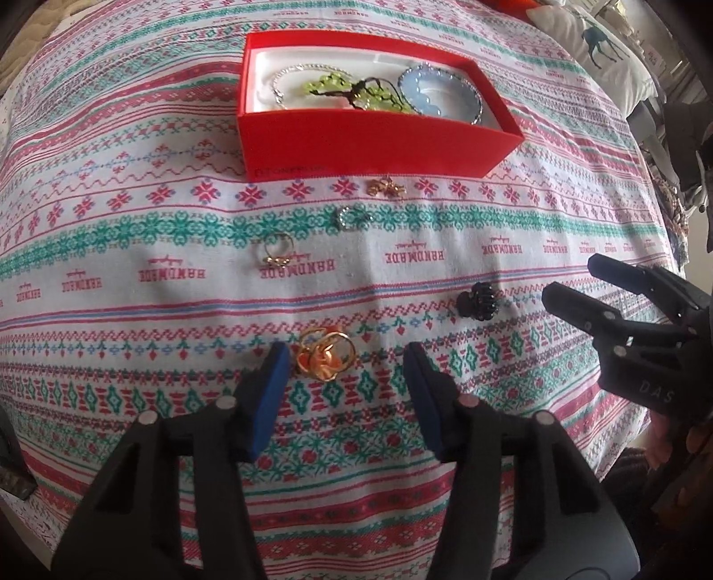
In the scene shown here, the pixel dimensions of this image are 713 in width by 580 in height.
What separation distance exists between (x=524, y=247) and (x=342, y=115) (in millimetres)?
162

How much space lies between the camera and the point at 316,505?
0.102 meters

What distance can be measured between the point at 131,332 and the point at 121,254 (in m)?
0.043

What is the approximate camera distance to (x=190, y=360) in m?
0.114

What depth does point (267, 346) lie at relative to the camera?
0.128 metres

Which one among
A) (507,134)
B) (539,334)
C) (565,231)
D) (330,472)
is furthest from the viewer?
(565,231)

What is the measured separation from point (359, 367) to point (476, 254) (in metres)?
0.107

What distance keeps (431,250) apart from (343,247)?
0.185 feet

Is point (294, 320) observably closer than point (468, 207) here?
Yes

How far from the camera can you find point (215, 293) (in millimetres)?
126

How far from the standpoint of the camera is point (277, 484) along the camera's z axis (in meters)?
0.102

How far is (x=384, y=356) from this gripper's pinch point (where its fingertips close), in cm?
2.3

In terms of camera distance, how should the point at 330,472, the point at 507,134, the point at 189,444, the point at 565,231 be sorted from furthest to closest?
the point at 565,231
the point at 507,134
the point at 330,472
the point at 189,444

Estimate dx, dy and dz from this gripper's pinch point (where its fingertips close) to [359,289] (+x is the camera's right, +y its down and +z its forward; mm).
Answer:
(8, -31, 16)

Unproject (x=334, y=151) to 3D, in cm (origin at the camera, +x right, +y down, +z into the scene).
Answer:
(-0.6, -7.2, 14.0)

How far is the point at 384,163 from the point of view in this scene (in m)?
0.161

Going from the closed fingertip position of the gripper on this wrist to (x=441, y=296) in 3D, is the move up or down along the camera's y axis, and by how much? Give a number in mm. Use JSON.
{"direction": "up", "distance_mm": 26}

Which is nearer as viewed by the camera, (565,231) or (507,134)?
(507,134)

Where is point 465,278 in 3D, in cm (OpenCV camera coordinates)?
(7.7, -0.2, 16.5)

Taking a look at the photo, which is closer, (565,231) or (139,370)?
(139,370)

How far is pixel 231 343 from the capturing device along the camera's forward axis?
0.401 ft

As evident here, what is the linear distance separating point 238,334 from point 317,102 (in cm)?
13.1

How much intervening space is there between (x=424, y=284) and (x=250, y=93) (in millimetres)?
149

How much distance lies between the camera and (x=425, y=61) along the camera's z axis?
0.156 metres

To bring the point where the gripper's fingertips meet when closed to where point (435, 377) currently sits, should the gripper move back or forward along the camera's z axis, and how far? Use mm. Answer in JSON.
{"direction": "back", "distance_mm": 42}

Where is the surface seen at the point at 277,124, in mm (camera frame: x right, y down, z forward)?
(-32, -73, 110)

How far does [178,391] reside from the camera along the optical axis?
0.356 ft
